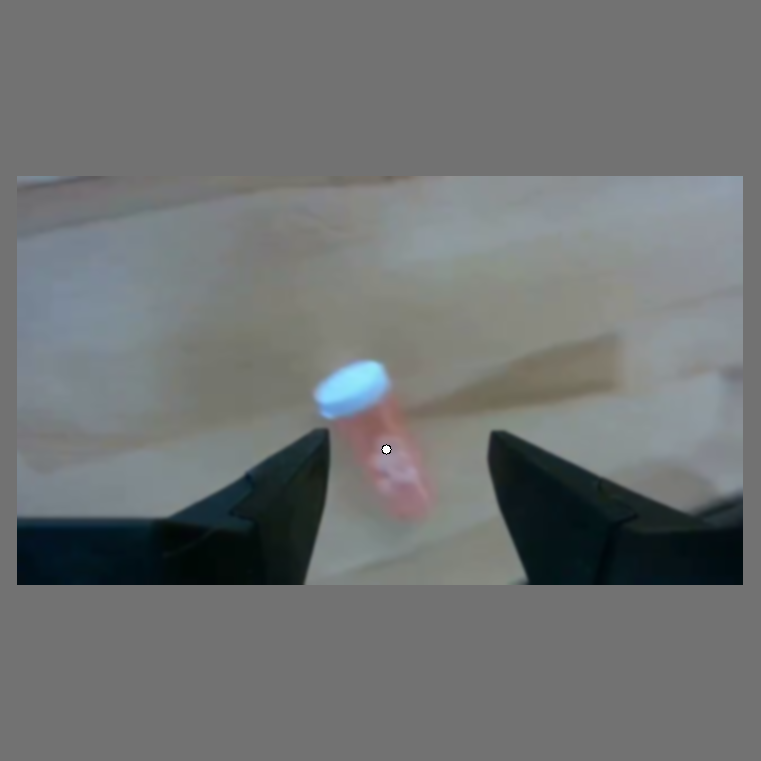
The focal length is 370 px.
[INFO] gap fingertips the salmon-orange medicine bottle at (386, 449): 57mm
